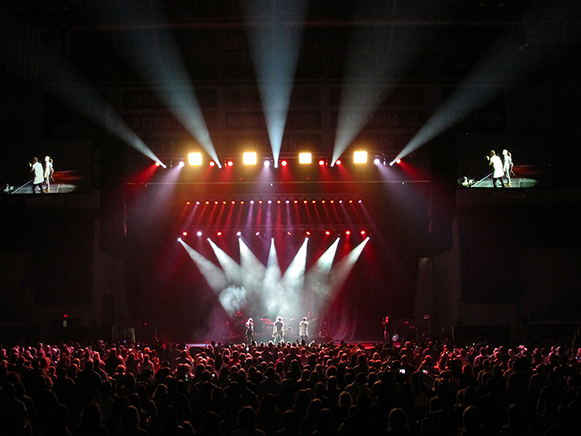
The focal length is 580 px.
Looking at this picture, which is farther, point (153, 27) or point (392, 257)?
point (392, 257)

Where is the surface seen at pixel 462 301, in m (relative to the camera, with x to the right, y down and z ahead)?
(6.84, 3.33, 23.19)

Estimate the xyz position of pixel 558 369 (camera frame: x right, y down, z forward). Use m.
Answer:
(3.95, 2.24, 8.65)

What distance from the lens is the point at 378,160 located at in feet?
71.9

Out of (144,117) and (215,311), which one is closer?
(144,117)

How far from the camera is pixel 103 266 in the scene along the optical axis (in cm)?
2523

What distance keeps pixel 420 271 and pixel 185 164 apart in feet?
45.2

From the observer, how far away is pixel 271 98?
21.8 metres

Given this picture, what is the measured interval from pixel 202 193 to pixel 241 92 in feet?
13.6

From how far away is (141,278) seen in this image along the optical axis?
28929 millimetres

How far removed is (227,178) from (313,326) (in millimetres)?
11930

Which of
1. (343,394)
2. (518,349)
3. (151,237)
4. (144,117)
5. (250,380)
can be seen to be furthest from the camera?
(151,237)

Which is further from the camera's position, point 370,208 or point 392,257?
point 392,257

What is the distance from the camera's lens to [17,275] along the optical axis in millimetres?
24816

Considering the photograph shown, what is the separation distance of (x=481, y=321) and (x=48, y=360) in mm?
17453

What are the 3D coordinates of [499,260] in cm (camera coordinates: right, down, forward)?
(825, 167, 2311)

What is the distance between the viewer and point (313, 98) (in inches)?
868

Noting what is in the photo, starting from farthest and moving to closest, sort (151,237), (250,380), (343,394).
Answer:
(151,237), (250,380), (343,394)

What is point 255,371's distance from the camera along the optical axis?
9.04 m

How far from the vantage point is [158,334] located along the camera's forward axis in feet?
96.8

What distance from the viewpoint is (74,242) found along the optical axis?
23.8 m

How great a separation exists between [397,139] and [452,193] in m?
3.04

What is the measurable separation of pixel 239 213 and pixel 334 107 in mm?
8482
